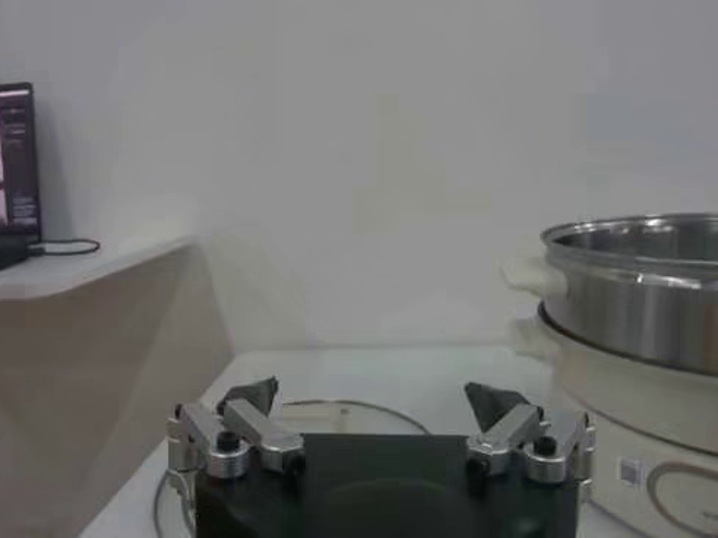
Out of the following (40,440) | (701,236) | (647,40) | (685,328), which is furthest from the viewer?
(40,440)

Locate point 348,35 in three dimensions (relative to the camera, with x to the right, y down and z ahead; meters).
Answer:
(-0.015, -0.343, 0.707)

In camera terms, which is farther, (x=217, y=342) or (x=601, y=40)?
(x=217, y=342)

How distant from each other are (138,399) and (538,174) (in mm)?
792

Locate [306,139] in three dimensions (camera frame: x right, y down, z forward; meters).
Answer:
(-0.082, -0.200, 0.747)

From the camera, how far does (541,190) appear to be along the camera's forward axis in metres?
0.721

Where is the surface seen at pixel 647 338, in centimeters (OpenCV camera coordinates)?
(20.3, 4.9, 33.9)

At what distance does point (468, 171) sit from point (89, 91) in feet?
2.037

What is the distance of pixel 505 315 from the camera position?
30.17 inches

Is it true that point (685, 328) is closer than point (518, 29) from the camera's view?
Yes

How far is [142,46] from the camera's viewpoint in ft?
2.450

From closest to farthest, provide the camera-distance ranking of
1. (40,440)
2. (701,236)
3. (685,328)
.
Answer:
(685,328) < (701,236) < (40,440)

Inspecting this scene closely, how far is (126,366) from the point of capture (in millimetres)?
867

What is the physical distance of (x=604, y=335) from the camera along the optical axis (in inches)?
14.56

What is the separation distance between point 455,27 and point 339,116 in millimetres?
207

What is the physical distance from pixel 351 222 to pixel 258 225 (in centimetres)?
15.4

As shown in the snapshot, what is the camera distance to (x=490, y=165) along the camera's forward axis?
2.370 ft

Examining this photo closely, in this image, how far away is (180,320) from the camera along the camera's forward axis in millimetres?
838

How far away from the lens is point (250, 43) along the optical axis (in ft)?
2.381

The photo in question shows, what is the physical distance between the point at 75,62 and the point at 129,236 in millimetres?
289

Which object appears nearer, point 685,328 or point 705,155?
point 685,328

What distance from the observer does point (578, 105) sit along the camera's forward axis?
0.690 m

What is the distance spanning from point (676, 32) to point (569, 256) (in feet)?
1.579
